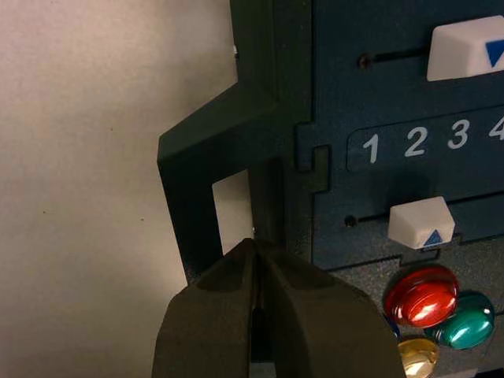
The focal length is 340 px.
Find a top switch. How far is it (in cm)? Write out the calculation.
Position in the image: (476, 45)
Edge pixels: (469, 20), (478, 74)
Size in pixels = √((478 − 469)² + (74 − 20)²) = 55 px
Real size ≈ 1.5 cm
Distance = focal length × real size / size in pixels = 340 × 1.5 / 55 = 9.3 cm
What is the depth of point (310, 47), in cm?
9.1
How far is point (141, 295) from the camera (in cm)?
23.1
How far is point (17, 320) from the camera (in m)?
0.231
